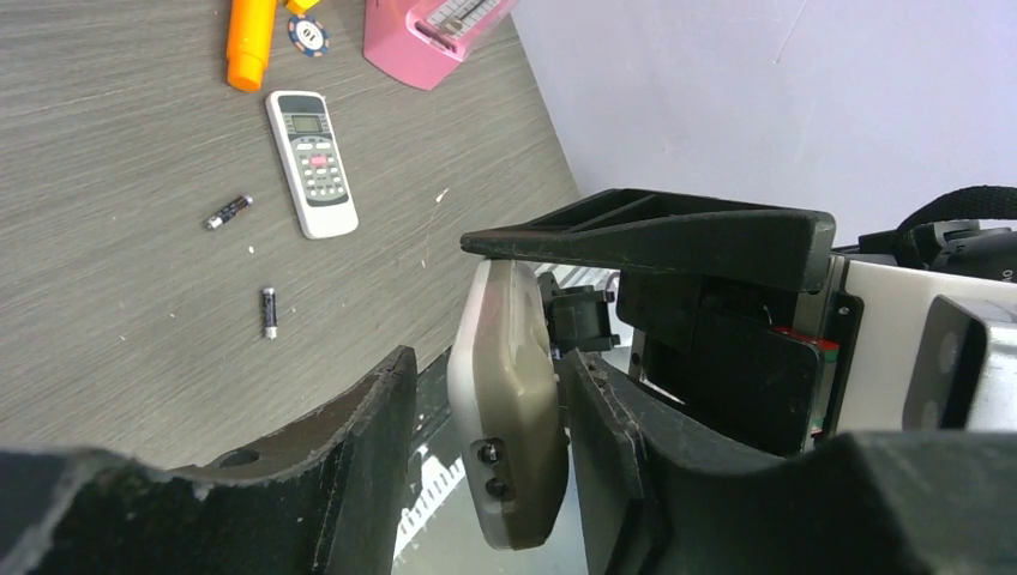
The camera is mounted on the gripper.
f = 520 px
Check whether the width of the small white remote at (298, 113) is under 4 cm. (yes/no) No
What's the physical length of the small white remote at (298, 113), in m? Somewhere around 0.134 m.
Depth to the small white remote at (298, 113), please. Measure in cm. Roughly 46.6 cm.
